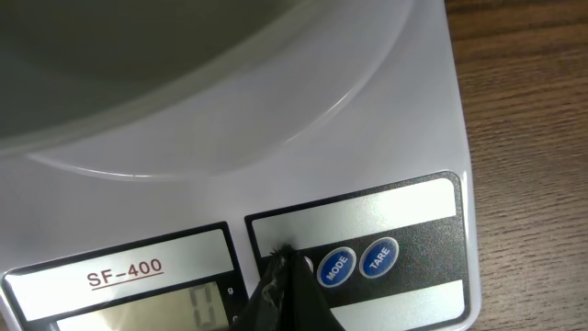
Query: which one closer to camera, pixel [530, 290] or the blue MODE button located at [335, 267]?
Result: the blue MODE button located at [335, 267]
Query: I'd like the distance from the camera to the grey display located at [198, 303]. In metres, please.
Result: 0.096 m
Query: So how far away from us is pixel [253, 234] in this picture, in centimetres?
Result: 9.3 cm
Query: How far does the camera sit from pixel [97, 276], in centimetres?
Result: 9.1 cm
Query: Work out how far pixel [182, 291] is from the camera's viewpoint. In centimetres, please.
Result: 9.5 cm
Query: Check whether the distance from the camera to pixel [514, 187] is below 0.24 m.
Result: yep
